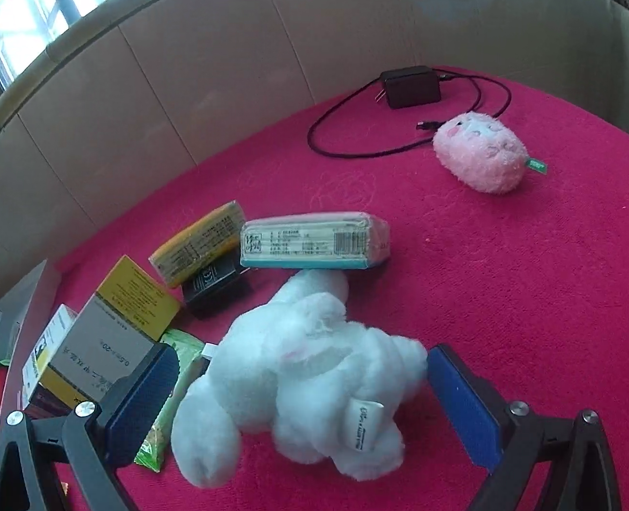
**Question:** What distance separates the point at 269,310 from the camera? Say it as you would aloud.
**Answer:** twelve centimetres

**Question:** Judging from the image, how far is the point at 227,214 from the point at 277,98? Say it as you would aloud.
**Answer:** twenty-seven centimetres

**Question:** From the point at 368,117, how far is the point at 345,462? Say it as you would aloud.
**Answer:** thirty-four centimetres

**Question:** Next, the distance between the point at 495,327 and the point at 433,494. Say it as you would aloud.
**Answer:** nine centimetres

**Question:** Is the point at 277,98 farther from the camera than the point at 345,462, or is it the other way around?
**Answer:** the point at 277,98

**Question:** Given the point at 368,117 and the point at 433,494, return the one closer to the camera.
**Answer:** the point at 433,494

